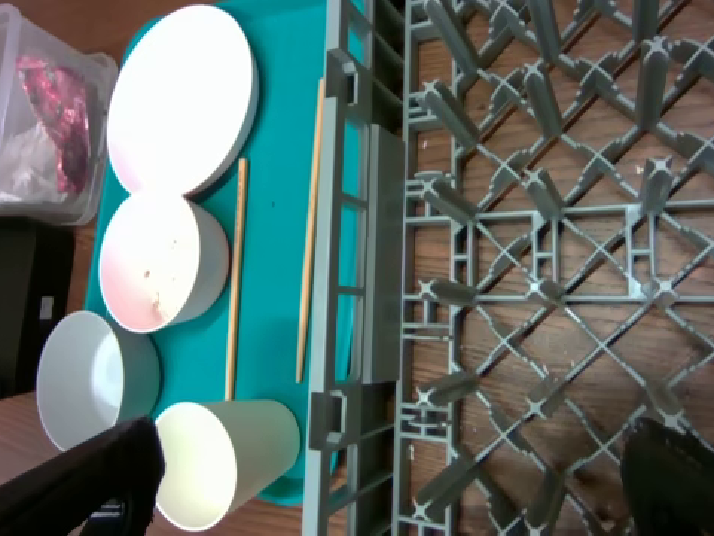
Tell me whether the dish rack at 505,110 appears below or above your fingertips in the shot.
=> above
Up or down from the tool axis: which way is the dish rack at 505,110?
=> up
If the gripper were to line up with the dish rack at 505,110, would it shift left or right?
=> right
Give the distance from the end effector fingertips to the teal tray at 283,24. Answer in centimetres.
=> 42 centimetres
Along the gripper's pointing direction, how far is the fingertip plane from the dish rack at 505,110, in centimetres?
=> 25 centimetres
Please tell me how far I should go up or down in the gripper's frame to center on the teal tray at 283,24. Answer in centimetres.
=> 9 centimetres up
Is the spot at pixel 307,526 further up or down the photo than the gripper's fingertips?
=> down
